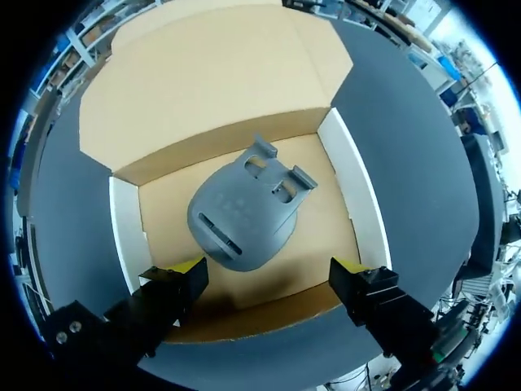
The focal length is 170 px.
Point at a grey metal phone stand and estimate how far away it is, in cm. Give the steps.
Pixel: (245, 215)
Endpoints: (209, 256), (282, 165)
Size in the image = sqrt((282 - 209)^2 + (256 - 165)^2) = 117 px
Physical size: about 10.3 cm
Depth = focal length * physical size / size in the image = 170 * 10.3 / 117 = 15.0 cm
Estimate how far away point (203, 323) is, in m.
0.118
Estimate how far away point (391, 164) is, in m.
0.163
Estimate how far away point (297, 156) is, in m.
0.161
